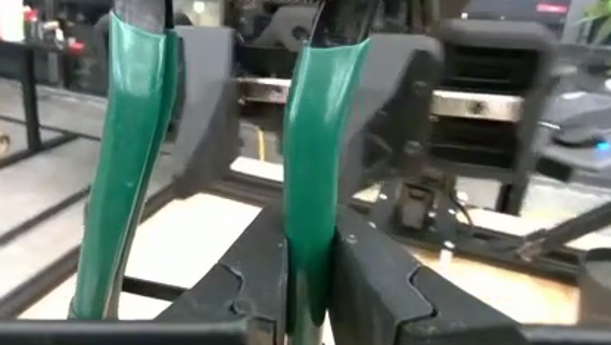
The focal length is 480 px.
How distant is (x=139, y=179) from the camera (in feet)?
0.298

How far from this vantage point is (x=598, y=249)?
0.554m

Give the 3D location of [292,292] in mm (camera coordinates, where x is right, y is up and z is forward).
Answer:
(-3, -22, 90)

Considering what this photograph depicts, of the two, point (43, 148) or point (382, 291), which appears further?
point (43, 148)

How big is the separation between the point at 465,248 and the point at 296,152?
0.659m

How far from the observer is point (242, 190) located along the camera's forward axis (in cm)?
79.2

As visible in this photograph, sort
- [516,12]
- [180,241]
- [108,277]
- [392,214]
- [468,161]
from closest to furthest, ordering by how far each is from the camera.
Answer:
[108,277] → [468,161] → [180,241] → [392,214] → [516,12]

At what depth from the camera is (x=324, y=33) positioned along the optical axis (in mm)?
85

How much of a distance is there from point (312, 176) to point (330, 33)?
2.6cm

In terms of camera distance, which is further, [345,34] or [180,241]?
[180,241]

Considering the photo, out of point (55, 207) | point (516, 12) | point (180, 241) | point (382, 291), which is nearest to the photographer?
point (382, 291)

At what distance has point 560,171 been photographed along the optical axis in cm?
99.3

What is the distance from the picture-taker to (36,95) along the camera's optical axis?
2653mm

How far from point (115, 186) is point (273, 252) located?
0.115ft

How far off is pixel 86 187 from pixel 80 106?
1516 millimetres

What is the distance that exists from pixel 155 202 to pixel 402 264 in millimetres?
685

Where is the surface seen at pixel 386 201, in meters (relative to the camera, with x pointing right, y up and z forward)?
(0.123, -0.043, 0.762)

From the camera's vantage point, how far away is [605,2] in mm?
480

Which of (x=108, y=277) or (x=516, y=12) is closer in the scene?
(x=108, y=277)

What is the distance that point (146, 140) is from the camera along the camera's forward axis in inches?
3.50

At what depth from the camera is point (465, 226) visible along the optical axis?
2.458 ft

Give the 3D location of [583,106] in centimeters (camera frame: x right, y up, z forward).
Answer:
(68.3, 16.5, 123.8)

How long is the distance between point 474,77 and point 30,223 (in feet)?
7.898
